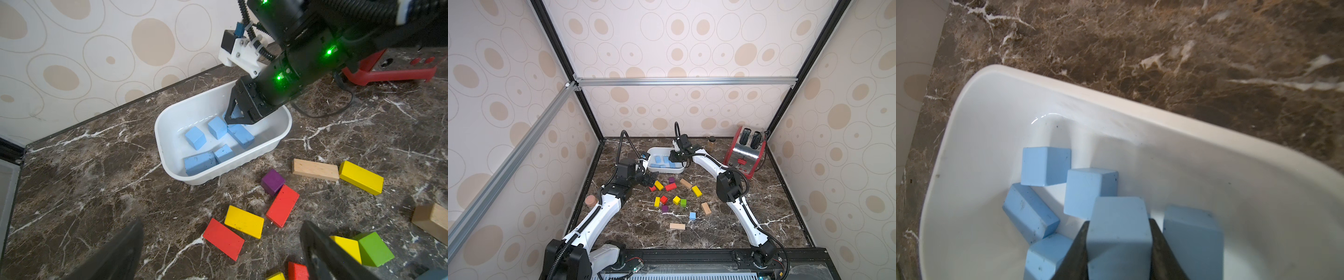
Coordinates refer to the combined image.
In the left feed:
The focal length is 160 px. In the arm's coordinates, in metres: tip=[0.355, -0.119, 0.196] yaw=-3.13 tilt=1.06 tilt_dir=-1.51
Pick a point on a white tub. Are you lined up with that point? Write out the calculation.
White tub: pixel (194, 104)
Going straight down, the gripper lands at: (233, 242)
Gap right in the picture: about -0.073 m
Gap up in the picture: about 0.240 m
Picture right, in the arm's axes = (cos(yaw), sin(yaw)) = (cos(-3.13), sin(-3.13)) = (-1.000, -0.012)
Picture up, in the arm's axes = (-sin(yaw), cos(yaw)) = (0.012, -1.000)
Move = gap right * picture right + gap up * picture up = -0.073 * (-1.000, -0.012) + 0.240 * (0.012, -1.000) = (0.076, -0.239) m
Goal = tip + move = (0.355, -0.119) + (0.076, -0.239) = (0.431, -0.358) m
Distance to move = sqrt(0.076^2 + (-0.239)^2) = 0.251 m
Lined up (within 0.02 m)? 0.251 >= 0.02, so no
